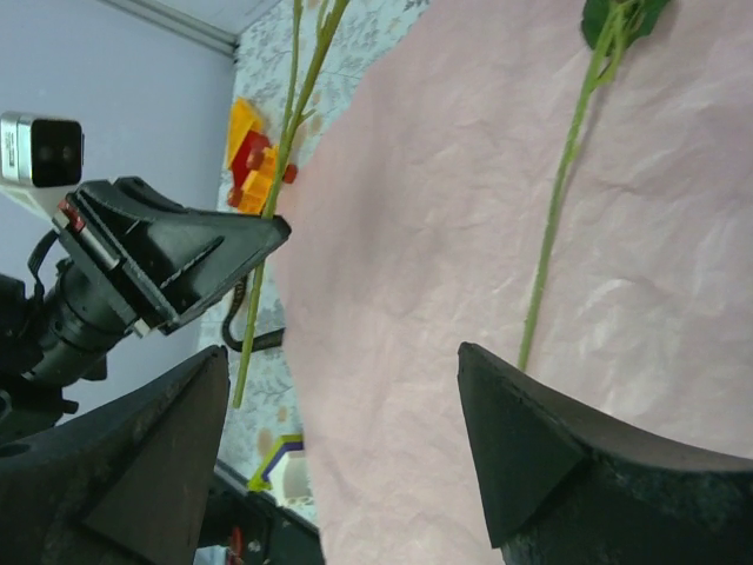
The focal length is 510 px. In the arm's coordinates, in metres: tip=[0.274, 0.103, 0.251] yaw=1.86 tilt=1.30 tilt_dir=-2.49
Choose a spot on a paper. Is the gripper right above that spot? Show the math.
Paper: pixel (688, 338)
Going straight down, the gripper lands at: (674, 380)
Error right in the picture ≈ 0.011 m
Error up in the picture ≈ 0.023 m
Picture right, in the arm's axes = (cos(yaw), sin(yaw)) = (cos(1.86), sin(1.86)) = (-0.285, 0.958)
Picture up, in the arm's axes = (-sin(yaw), cos(yaw)) = (-0.958, -0.285)
Move = error right × picture right + error up × picture up = 0.011 × (-0.285, 0.958) + 0.023 × (-0.958, -0.285) = (-0.025, 0.004) m
New position = tip + move = (0.274, 0.103) + (-0.025, 0.004) = (0.249, 0.107) m
Length of the move = √((-0.025)² + 0.004²) = 0.025 m
Lined up (within 0.02 m)? 0.025 ≥ 0.02, so no
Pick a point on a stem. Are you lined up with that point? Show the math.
Stem: pixel (592, 77)
Going straight down, the gripper lands at: (674, 380)
Error right in the picture ≈ -0.013 m
Error up in the picture ≈ 0.200 m
Picture right, in the arm's axes = (cos(yaw), sin(yaw)) = (cos(1.86), sin(1.86)) = (-0.285, 0.958)
Picture up, in the arm's axes = (-sin(yaw), cos(yaw)) = (-0.958, -0.285)
Move = error right × picture right + error up × picture up = -0.013 × (-0.285, 0.958) + 0.200 × (-0.958, -0.285) = (-0.188, -0.069) m
New position = tip + move = (0.274, 0.103) + (-0.188, -0.069) = (0.086, 0.034) m
Length of the move = √((-0.188)² + (-0.069)²) = 0.200 m
Lined up (within 0.02 m)? 0.200 ≥ 0.02, so no
